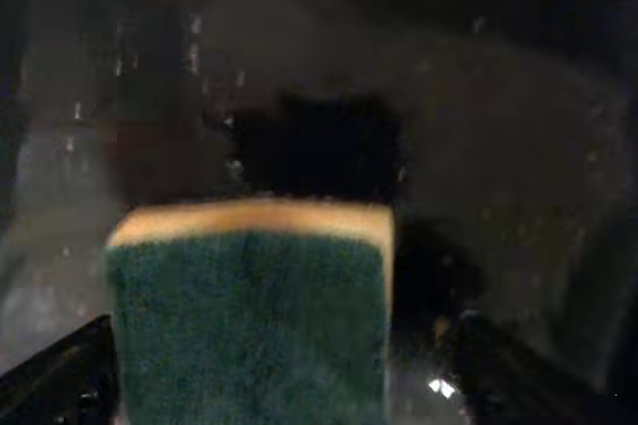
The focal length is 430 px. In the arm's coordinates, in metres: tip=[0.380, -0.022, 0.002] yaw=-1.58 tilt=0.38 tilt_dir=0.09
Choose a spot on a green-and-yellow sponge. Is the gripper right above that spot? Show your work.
Green-and-yellow sponge: pixel (247, 307)
Spot straight below the gripper: (286, 341)
Offset right in the picture ~ -0.006 m
Offset up in the picture ~ 0.013 m
Picture right, in the arm's axes = (cos(yaw), sin(yaw)) = (cos(-1.58), sin(-1.58)) = (-0.009, -1.000)
Picture up, in the arm's axes = (-sin(yaw), cos(yaw)) = (1.000, -0.009)
Move = offset right * picture right + offset up * picture up = -0.006 * (-0.009, -1.000) + 0.013 * (1.000, -0.009) = (0.013, 0.006) m
Goal = tip + move = (0.380, -0.022) + (0.013, 0.006) = (0.393, -0.016) m
Distance to move = sqrt(0.013**2 + 0.006**2) = 0.014 m
Lined up (within 0.02 m)? 0.014 < 0.02, so yes
